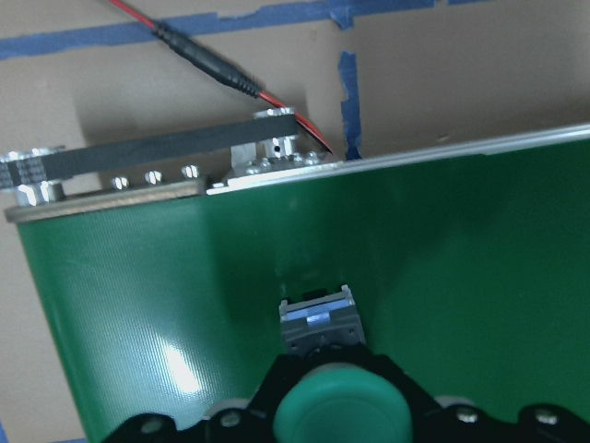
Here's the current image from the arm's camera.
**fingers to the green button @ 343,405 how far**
around 4.2 centimeters

